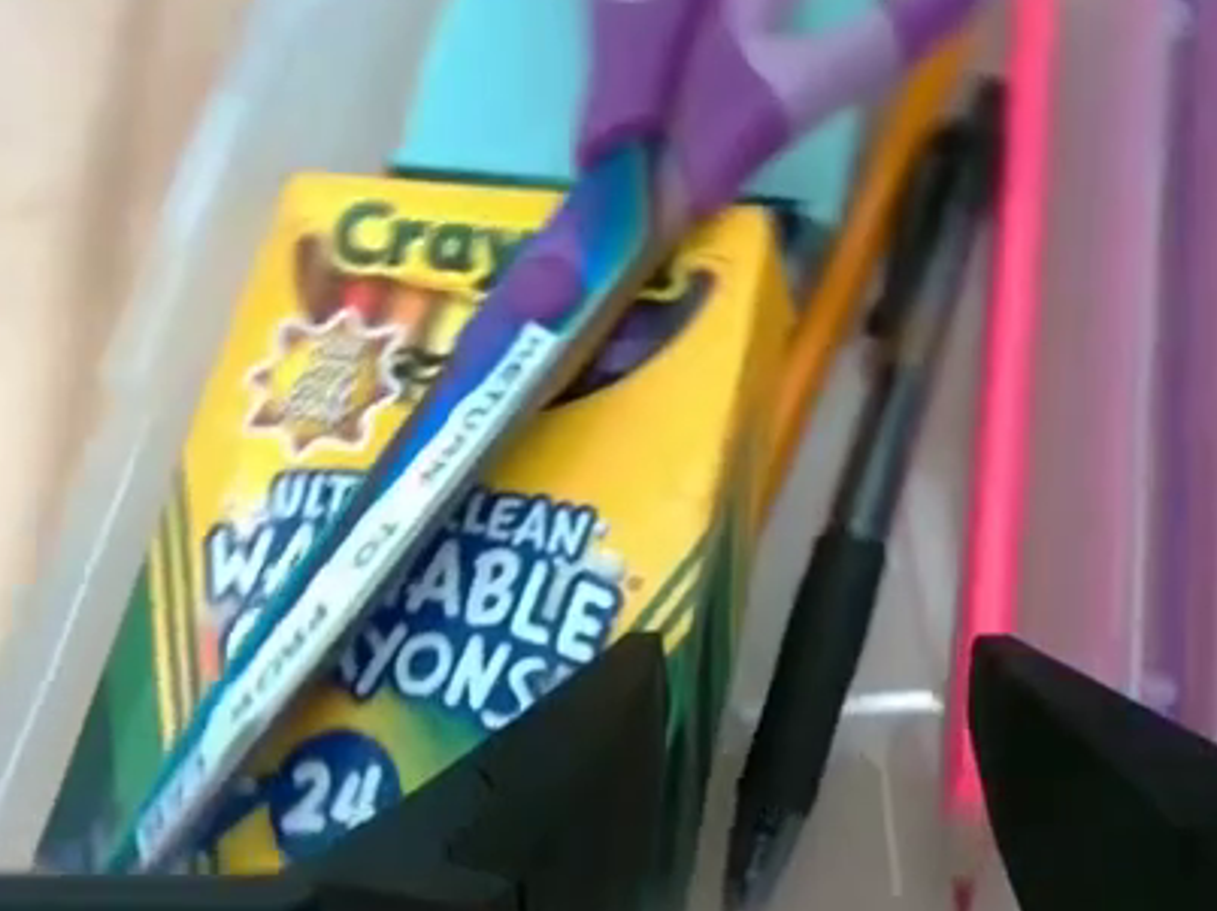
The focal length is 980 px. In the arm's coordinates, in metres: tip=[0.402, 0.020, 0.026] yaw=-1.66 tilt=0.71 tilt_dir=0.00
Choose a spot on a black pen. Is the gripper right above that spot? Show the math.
Black pen: pixel (843, 667)
Spot straight below the gripper: (808, 709)
Offset right in the picture ≈ 0.005 m
Offset up in the picture ≈ 0.007 m
Picture right, in the arm's axes = (cos(yaw), sin(yaw)) = (cos(-1.66), sin(-1.66)) = (-0.089, -0.996)
Picture up, in the arm's axes = (-sin(yaw), cos(yaw)) = (0.996, -0.089)
Move = offset right * picture right + offset up * picture up = 0.005 * (-0.089, -0.996) + 0.007 * (0.996, -0.089) = (0.007, -0.006) m
Target = tip + move = (0.402, 0.020) + (0.007, -0.006) = (0.409, 0.014) m
Length of the move = sqrt(0.007^2 + (-0.006)^2) = 0.009 m
Lined up (within 0.02 m)? 0.009 < 0.02, so yes
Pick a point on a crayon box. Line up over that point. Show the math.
Crayon box: pixel (401, 609)
Spot straight below the gripper: (808, 709)
Offset right in the picture ≈ -0.048 m
Offset up in the picture ≈ 0.008 m
Picture right, in the arm's axes = (cos(yaw), sin(yaw)) = (cos(-1.66), sin(-1.66)) = (-0.089, -0.996)
Picture up, in the arm's axes = (-sin(yaw), cos(yaw)) = (0.996, -0.089)
Move = offset right * picture right + offset up * picture up = -0.048 * (-0.089, -0.996) + 0.008 * (0.996, -0.089) = (0.012, 0.047) m
Target = tip + move = (0.402, 0.020) + (0.012, 0.047) = (0.414, 0.067) m
Length of the move = sqrt(0.012^2 + 0.047^2) = 0.049 m
Already lined up (within 0.02 m)? 0.049 >= 0.02, so no
